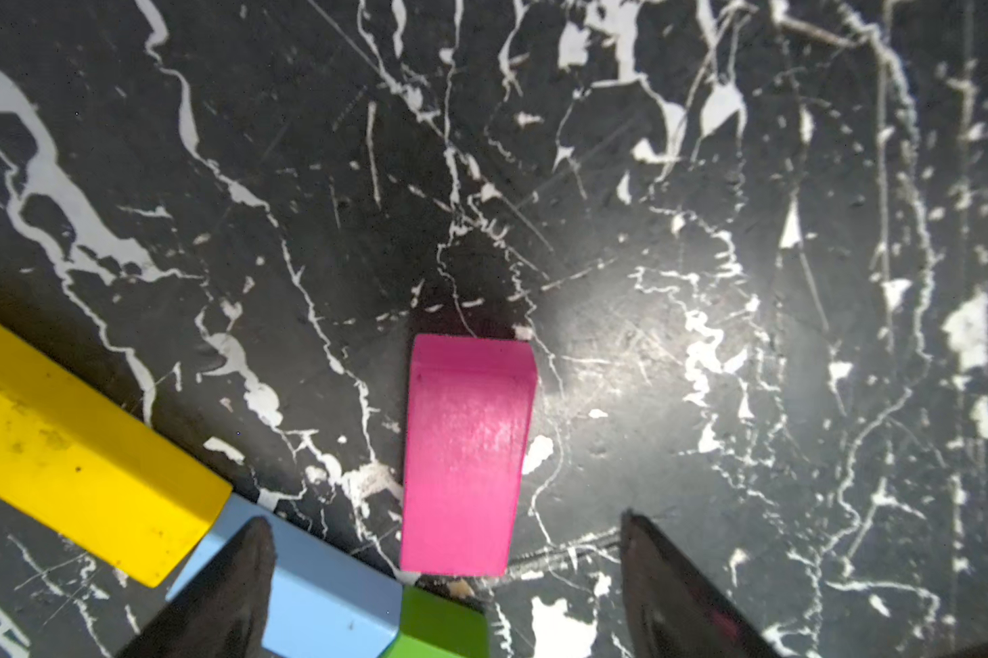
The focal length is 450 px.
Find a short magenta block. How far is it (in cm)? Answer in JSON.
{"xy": [466, 452], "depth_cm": 10.3}
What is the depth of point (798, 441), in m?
0.12
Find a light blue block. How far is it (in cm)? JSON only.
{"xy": [327, 614], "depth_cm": 12.7}
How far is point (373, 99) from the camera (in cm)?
9.6
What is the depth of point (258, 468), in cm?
12.9
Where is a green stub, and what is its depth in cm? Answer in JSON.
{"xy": [432, 648], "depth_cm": 13.2}
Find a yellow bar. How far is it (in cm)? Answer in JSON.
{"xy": [19, 425], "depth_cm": 10.7}
